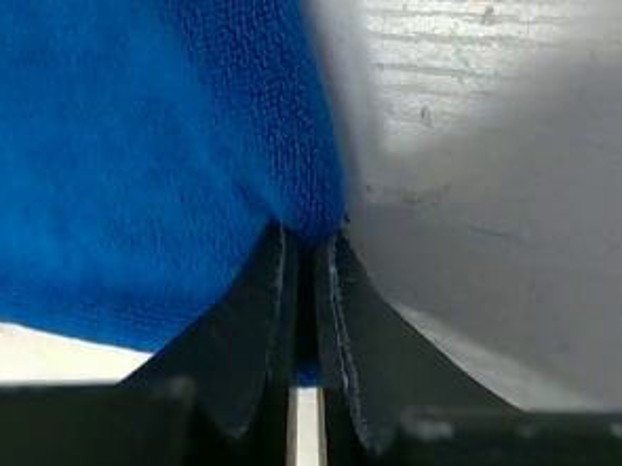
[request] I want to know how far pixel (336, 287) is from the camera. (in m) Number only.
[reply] 0.113
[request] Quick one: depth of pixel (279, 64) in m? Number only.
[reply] 0.137
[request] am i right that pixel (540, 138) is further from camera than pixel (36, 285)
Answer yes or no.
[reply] No
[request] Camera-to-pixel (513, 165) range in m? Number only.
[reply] 0.127
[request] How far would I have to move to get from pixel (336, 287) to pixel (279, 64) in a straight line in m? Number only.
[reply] 0.043
